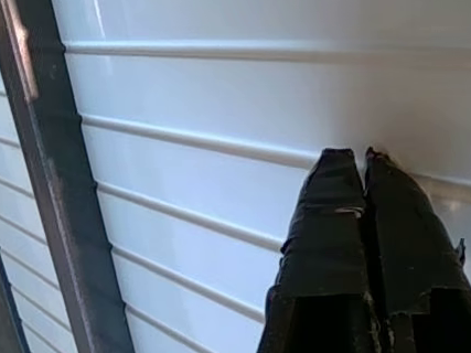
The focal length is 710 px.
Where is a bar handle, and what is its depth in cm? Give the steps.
Pixel: (24, 89)
Edges: (37, 202), (97, 187)
Span in the image = sqrt((97 - 37)^2 + (202 - 187)^2) = 62 px
Actual span: about 2.0 cm
Depth = focal length * actual span / span in the image = 710 * 2.0 / 62 = 22.9 cm
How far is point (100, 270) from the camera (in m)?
0.25
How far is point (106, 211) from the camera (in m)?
0.24
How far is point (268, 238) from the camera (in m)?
0.17
